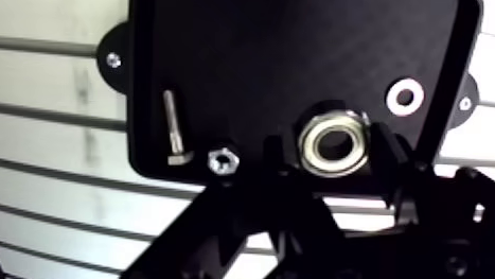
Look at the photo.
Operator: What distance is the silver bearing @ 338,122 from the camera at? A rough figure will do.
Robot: 17cm, roughly.
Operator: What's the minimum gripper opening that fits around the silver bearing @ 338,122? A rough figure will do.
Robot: Probably around 3cm.
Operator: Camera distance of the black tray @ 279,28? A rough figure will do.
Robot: Somewhere near 23cm.
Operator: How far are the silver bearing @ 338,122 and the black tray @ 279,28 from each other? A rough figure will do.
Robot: That's roughly 8cm.
